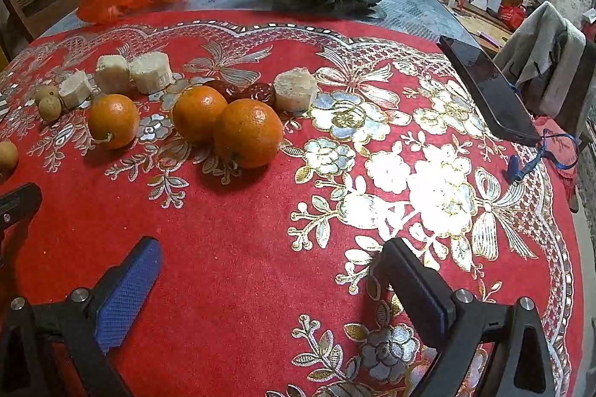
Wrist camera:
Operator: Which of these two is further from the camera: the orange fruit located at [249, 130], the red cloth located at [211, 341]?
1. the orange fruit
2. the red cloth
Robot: 1
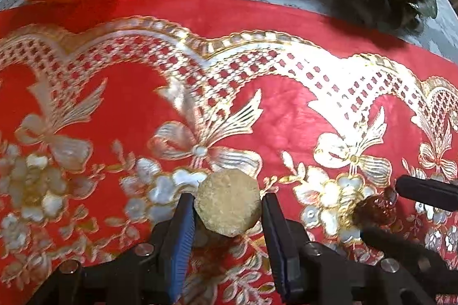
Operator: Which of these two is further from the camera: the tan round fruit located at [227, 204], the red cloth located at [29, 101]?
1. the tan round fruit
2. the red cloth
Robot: 2
